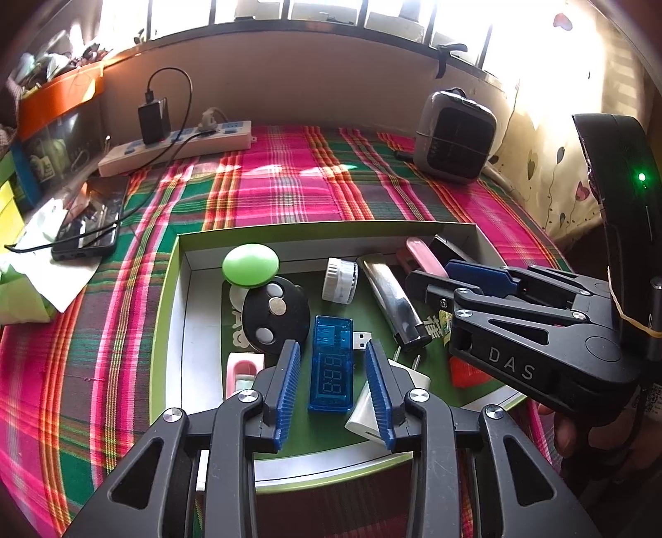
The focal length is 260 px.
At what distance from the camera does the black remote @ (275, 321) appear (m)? 0.13 m.
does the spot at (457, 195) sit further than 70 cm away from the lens No.
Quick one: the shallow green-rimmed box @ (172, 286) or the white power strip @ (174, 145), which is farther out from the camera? The white power strip.
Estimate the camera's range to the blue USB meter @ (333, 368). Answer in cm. 13 cm.
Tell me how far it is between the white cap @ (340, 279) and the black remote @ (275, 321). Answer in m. 0.05 m.
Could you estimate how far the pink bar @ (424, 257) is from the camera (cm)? 18 cm.
